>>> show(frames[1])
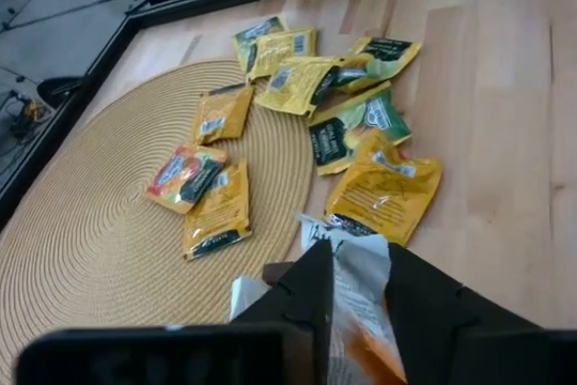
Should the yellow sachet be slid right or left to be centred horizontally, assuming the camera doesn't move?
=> left
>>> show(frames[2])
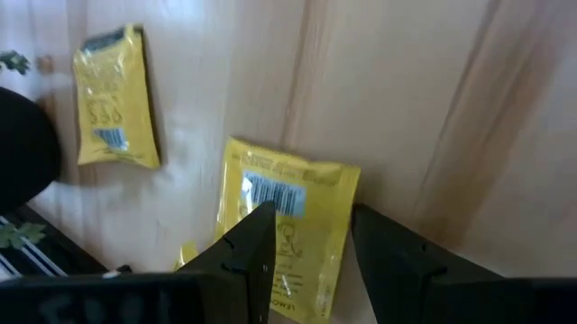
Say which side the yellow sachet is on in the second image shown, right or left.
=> left
